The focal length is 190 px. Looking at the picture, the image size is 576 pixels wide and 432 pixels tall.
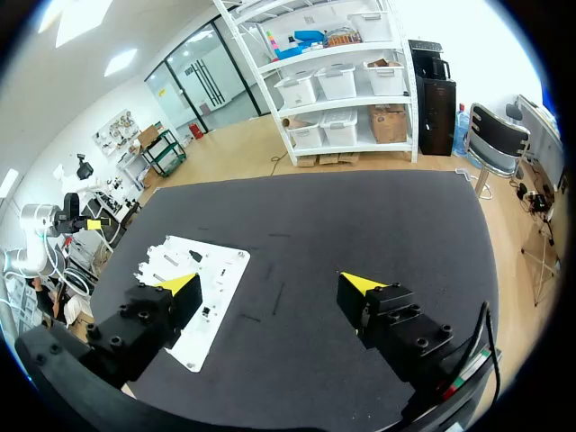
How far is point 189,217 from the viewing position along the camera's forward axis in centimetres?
52.7

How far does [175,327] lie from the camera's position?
66mm

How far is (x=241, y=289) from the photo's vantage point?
0.314 metres

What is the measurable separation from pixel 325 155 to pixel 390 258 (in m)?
1.446

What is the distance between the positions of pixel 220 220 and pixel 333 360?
393 millimetres

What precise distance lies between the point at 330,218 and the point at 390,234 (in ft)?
0.378

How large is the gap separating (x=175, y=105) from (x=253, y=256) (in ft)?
13.860

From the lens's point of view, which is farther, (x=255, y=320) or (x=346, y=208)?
(x=346, y=208)

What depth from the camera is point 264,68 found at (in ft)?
3.669

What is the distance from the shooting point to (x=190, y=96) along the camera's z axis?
2.985m

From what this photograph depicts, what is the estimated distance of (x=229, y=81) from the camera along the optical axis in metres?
2.648

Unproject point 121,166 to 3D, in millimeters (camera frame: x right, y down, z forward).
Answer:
(-3002, -856, 2698)

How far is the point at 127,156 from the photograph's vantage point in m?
2.767

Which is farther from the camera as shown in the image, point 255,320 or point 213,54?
point 213,54

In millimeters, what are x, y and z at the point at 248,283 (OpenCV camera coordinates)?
(-50, 130, 317)

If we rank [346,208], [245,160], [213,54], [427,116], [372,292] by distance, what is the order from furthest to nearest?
[213,54]
[245,160]
[427,116]
[346,208]
[372,292]

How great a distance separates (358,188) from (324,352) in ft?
1.010

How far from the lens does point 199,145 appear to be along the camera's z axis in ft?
10.716

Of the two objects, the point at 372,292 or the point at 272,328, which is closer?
the point at 372,292

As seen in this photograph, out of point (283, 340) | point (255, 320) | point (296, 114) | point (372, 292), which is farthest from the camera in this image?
point (296, 114)

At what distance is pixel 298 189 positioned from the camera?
432 mm

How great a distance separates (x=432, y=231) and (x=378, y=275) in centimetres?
12.7

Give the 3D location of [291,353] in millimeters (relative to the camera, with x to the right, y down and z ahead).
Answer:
(19, 202, 213)
